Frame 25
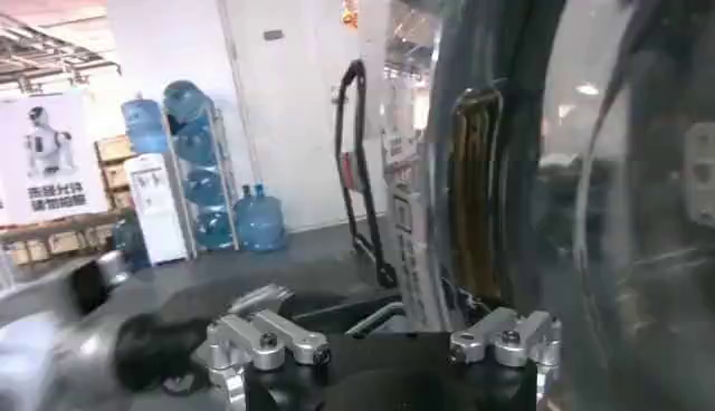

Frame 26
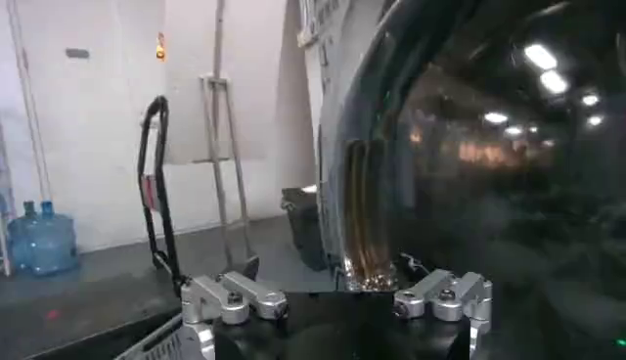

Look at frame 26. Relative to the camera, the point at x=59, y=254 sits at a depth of 2.04 m.
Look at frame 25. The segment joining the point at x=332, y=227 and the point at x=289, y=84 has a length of 1.19 m.
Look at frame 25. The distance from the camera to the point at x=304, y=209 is 3.02 m.
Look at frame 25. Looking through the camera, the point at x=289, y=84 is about 2.89 m away.
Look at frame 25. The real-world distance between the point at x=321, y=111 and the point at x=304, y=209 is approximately 0.81 m.
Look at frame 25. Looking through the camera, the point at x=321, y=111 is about 2.94 m away.
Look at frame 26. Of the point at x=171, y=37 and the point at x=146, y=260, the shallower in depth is the point at x=171, y=37.
